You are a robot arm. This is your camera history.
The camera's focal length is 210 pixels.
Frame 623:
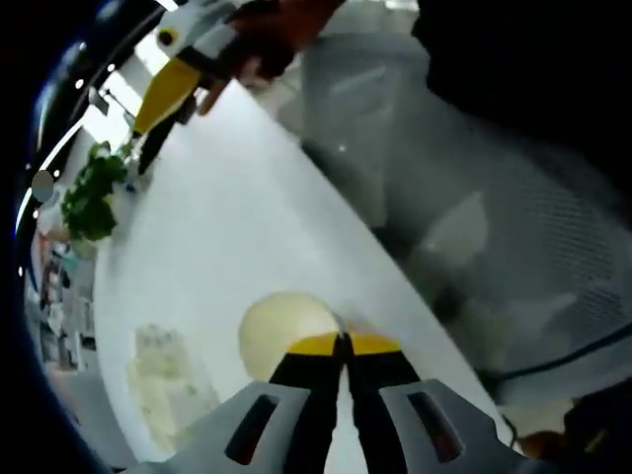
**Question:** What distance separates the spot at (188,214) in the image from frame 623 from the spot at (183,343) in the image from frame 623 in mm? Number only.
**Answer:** 222

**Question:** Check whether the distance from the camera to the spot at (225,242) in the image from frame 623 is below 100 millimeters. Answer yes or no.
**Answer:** No.

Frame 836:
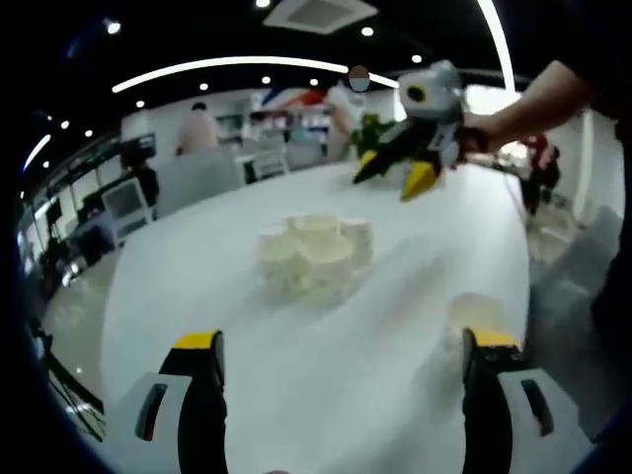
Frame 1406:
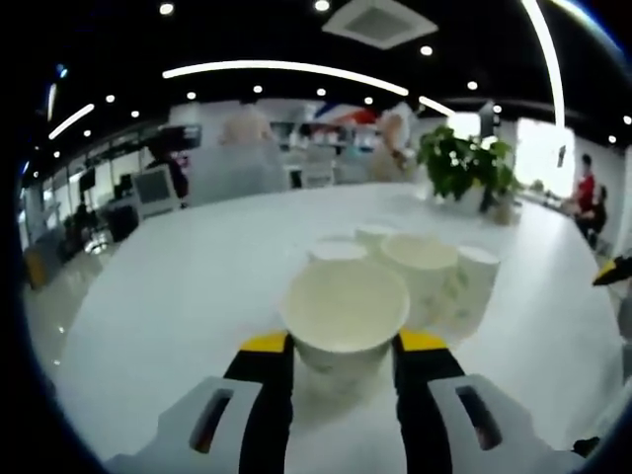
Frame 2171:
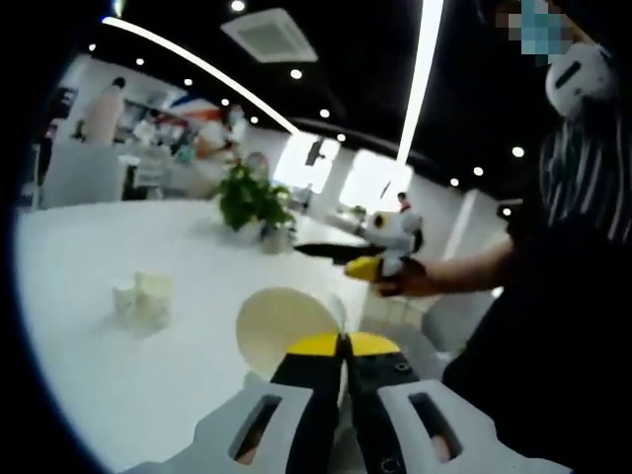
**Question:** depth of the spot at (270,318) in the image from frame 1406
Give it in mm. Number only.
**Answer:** 218

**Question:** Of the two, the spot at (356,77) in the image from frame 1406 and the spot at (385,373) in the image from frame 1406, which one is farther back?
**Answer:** spot at (356,77) in the image from frame 1406

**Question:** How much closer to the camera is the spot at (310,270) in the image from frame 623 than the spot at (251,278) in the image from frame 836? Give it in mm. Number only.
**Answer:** 148

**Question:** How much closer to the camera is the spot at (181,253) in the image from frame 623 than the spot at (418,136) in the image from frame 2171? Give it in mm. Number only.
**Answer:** 3396

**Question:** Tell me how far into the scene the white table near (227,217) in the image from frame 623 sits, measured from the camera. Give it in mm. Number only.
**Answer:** 274

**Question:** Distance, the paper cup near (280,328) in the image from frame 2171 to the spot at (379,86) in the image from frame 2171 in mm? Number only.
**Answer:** 3513

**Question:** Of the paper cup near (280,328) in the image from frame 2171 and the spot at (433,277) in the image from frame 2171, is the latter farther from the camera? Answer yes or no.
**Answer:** Yes.

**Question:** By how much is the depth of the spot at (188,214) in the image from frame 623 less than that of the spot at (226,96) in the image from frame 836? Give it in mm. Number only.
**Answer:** 3182

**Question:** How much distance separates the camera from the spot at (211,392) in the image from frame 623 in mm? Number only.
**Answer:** 186

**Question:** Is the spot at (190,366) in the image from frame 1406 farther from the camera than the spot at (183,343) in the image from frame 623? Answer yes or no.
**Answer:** No.

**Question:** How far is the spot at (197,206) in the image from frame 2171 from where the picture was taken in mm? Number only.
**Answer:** 1039

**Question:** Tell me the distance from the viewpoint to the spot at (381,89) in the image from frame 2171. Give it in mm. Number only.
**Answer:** 2597

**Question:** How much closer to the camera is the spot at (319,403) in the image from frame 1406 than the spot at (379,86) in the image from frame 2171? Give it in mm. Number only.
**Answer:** 2409

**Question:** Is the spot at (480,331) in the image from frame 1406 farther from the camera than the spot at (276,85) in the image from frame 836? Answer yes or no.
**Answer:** No.

